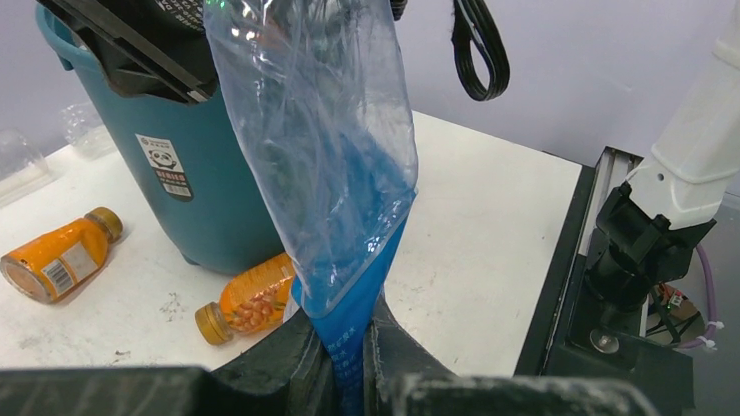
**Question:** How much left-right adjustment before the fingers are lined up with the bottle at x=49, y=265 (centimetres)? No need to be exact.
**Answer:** Should be 32cm to the left.

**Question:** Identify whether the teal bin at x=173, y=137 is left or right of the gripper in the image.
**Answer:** Left, as far as I can tell.

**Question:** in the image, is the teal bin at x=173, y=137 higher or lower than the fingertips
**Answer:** In the image, the teal bin at x=173, y=137 appears higher than the fingertips.

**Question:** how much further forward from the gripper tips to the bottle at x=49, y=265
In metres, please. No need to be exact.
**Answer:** About 0.17m, forward only.

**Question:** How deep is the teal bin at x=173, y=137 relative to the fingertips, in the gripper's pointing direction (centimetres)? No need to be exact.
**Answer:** Still 18cm.

